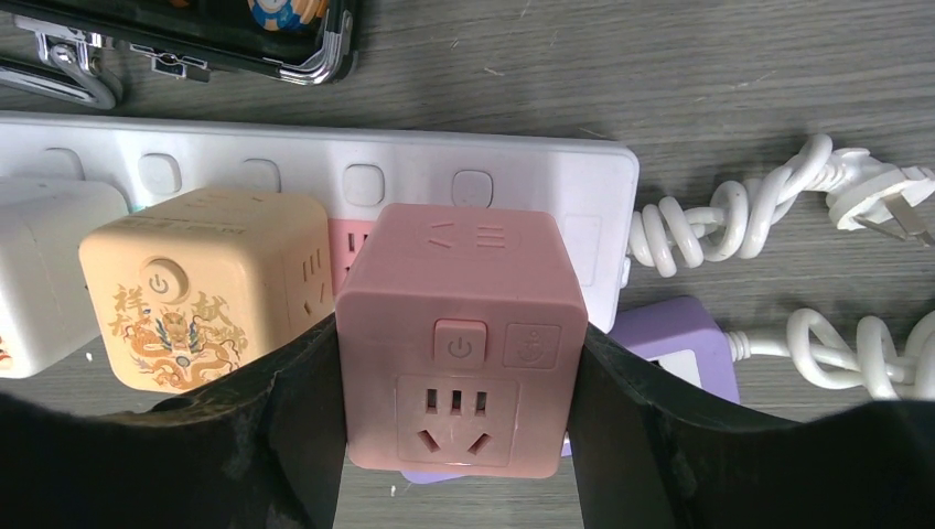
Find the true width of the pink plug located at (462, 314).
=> 2in
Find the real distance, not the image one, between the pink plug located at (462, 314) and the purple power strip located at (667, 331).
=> 5in
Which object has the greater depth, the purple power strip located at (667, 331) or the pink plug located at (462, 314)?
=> The purple power strip
